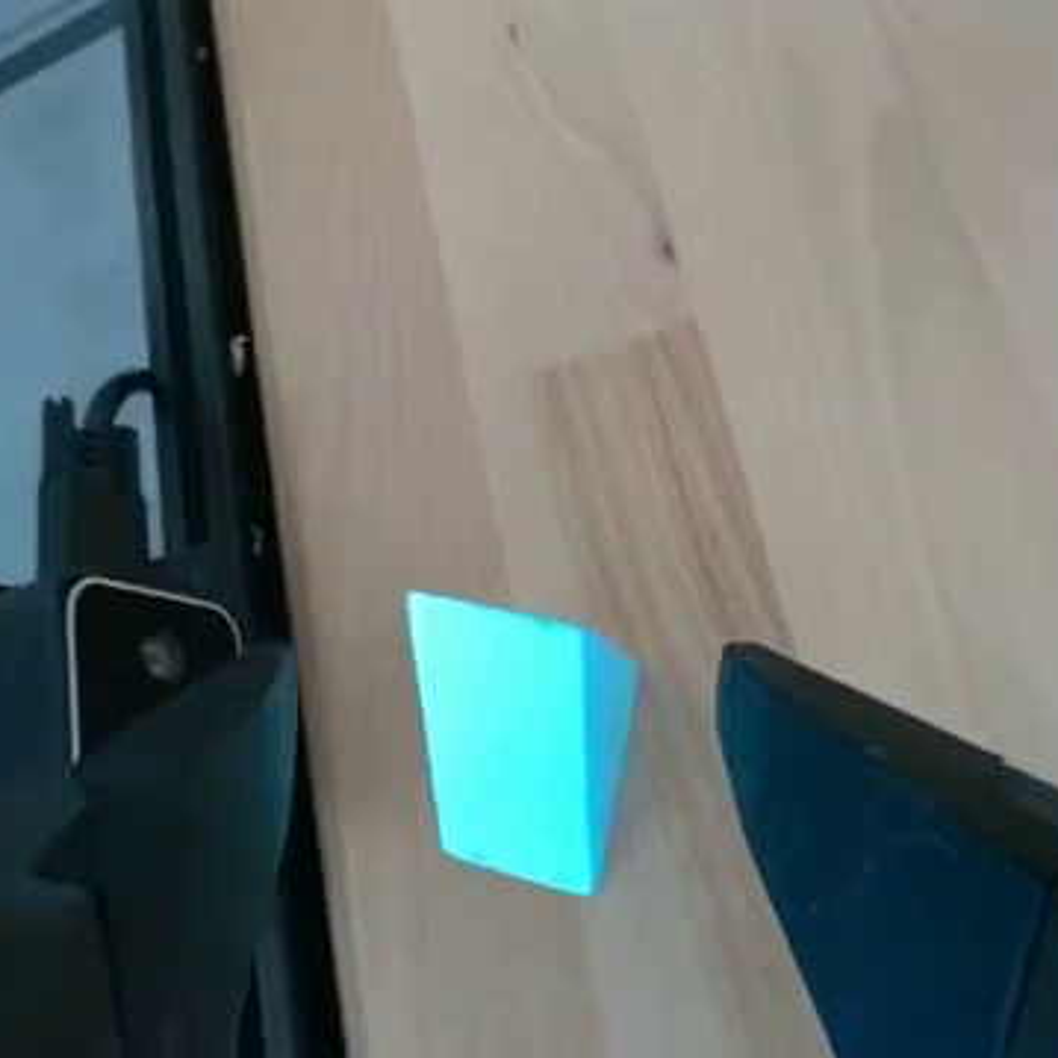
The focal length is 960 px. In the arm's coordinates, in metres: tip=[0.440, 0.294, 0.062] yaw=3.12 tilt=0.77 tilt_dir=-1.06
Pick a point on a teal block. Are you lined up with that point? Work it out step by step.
Teal block: pixel (520, 741)
Going straight down, the gripper lands at: (667, 732)
Gap right in the image ~ -0.018 m
Gap up in the image ~ -0.002 m
Image right, in the arm's axes = (cos(yaw), sin(yaw)) = (cos(3.12), sin(3.12)) = (-1.000, 0.022)
Image up, in the arm's axes = (-sin(yaw), cos(yaw)) = (-0.022, -1.000)
Move = gap right * image right + gap up * image up = -0.018 * (-1.000, 0.022) + (-0.002) * (-0.022, -1.000) = (0.018, 0.002) m
New position = tip + move = (0.440, 0.294) + (0.018, 0.002) = (0.458, 0.296) m
Distance to move = sqrt(0.018**2 + 0.002**2) = 0.018 m
Lined up (within 0.02 m)? 0.018 < 0.02, so yes
